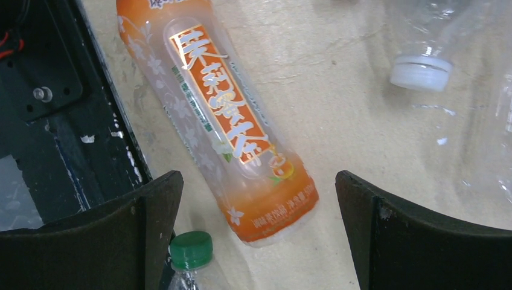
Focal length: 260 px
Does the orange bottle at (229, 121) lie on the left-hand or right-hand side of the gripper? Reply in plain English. Left, that's it.
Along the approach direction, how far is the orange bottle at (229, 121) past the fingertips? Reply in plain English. About 26 millimetres.
